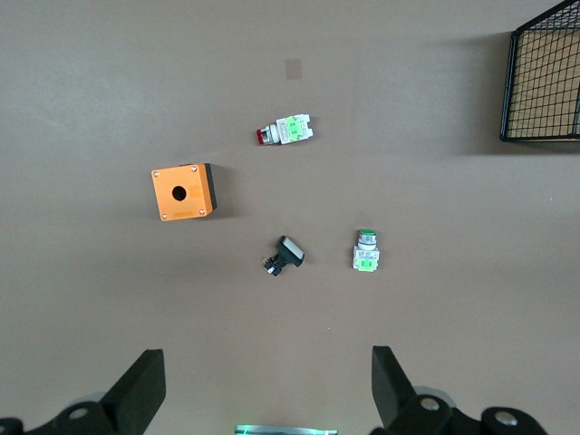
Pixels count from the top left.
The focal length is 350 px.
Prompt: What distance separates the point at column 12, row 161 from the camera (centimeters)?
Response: 57.7 centimeters.

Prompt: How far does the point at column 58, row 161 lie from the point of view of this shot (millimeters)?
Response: 574 millimeters.

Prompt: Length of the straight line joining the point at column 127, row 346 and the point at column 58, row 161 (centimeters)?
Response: Approximately 34.7 centimeters.

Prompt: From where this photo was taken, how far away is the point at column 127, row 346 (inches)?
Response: I'd say 25.4 inches.

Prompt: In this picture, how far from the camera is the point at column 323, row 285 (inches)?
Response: 23.8 inches.

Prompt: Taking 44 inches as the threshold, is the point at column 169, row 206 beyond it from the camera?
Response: no

